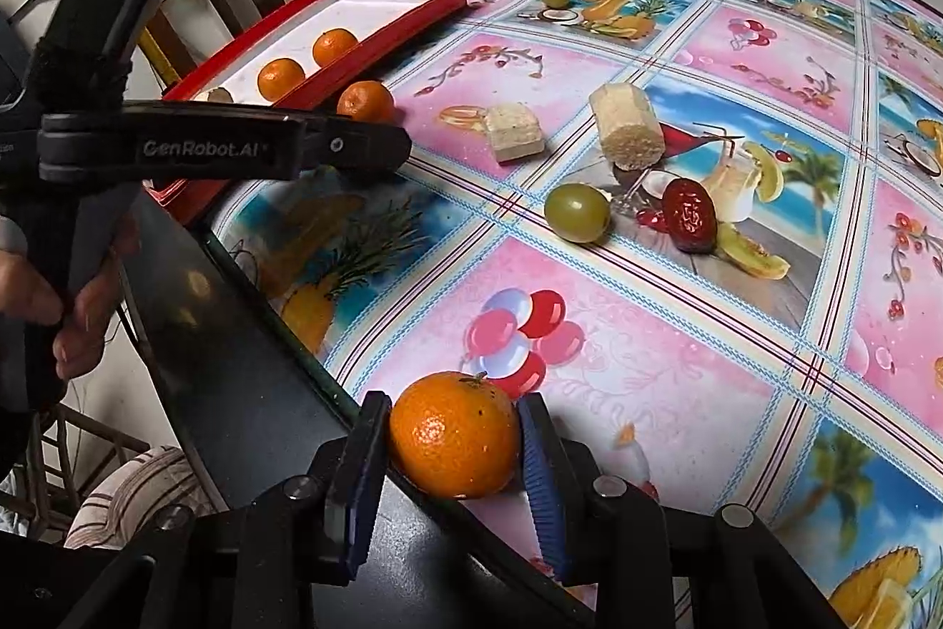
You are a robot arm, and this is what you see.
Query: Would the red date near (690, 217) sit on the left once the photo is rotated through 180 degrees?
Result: yes
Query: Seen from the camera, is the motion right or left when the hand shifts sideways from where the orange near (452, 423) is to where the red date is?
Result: right
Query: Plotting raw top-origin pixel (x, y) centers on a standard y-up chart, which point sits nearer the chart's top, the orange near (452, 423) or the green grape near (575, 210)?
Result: the orange
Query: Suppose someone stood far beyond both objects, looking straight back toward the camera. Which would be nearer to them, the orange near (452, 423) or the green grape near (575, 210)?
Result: the green grape
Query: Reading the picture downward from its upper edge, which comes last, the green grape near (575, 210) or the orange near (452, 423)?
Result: the orange
